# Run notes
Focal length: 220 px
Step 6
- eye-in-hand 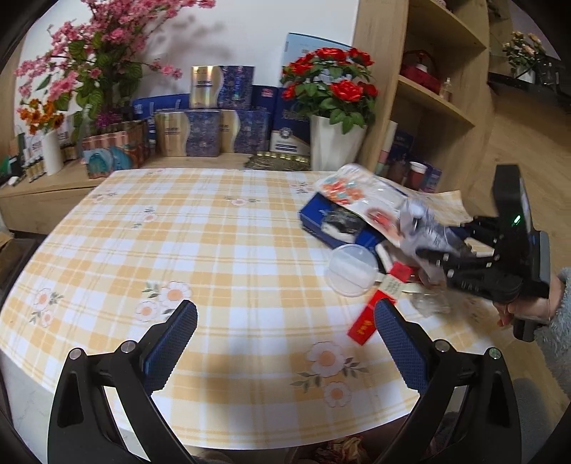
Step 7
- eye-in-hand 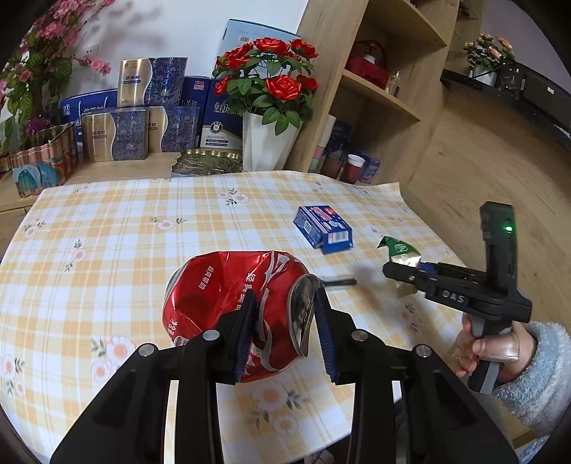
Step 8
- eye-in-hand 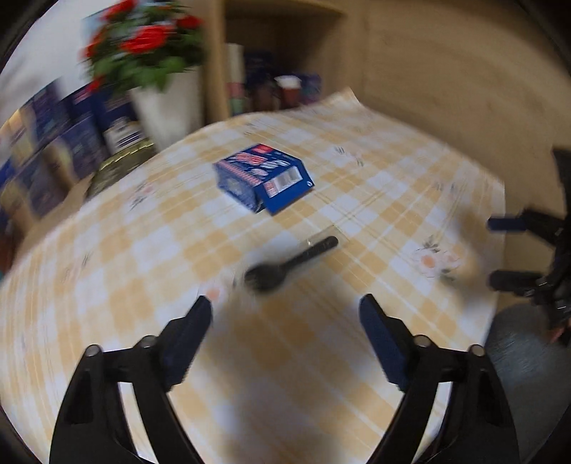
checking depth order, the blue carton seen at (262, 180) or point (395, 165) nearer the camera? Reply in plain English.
Should be the blue carton seen at (262, 180).
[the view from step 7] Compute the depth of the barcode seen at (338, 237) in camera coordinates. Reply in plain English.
Approximately 397 millimetres.
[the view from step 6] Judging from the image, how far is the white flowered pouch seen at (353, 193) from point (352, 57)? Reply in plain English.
I get 465 millimetres.
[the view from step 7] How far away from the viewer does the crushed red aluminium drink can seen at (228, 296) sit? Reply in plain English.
129 millimetres or so.
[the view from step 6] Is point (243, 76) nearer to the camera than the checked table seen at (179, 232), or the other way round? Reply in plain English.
The checked table seen at (179, 232) is closest.
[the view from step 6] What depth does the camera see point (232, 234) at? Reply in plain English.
About 318 millimetres.
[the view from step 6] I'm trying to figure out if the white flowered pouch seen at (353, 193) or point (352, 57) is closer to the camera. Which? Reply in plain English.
The white flowered pouch seen at (353, 193) is nearer.
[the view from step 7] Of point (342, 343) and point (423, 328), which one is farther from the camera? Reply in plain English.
The more distant is point (423, 328).
